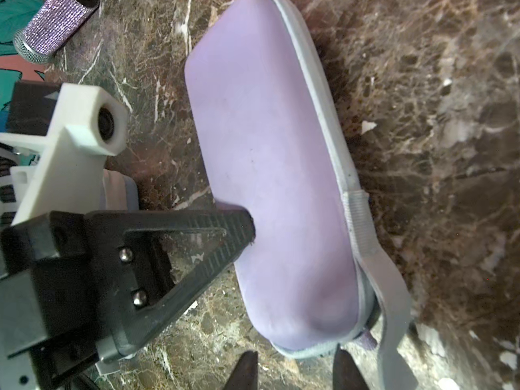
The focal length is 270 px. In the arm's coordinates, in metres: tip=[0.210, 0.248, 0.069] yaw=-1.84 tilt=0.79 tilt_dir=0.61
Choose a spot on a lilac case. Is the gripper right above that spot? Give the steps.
Lilac case: at (315, 269)
Where the gripper would land: (335, 328)
Offset right in the image ≈ -0.009 m
Offset up in the image ≈ 0.024 m
Image right, in the arm's axes = (cos(yaw), sin(yaw)) = (cos(-1.84), sin(-1.84)) = (-0.266, -0.964)
Image up, in the arm's axes = (-sin(yaw), cos(yaw)) = (0.964, -0.266)
Move = offset right × image right + offset up × image up = -0.009 × (-0.266, -0.964) + 0.024 × (0.964, -0.266) = (0.026, 0.002) m
New position = tip + move = (0.210, 0.248) + (0.026, 0.002) = (0.236, 0.250) m
Distance to move = √(0.026² + 0.002²) = 0.026 m
Lined up (within 0.02 m)? 0.026 ≥ 0.02, so no
